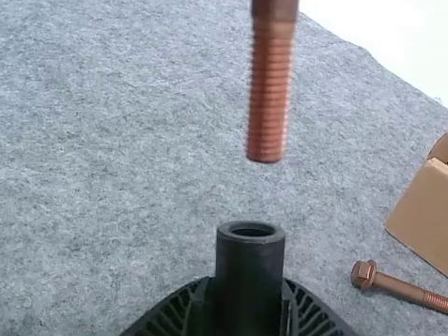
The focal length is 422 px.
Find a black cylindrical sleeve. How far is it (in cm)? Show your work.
Location: (249, 287)
Endpoints: (214, 290), (280, 293)
Apparent span = √((280 - 214)² + (293 - 290)²) = 66 px
Physical span ≈ 1.9 cm
Distance from the camera = focal length · physical span / apparent span = 422 · 1.9 / 66 = 12.1 cm
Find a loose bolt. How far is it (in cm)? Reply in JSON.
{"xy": [407, 289], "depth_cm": 26.4}
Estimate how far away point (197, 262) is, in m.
0.251
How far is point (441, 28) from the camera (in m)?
0.452
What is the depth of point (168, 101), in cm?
34.7
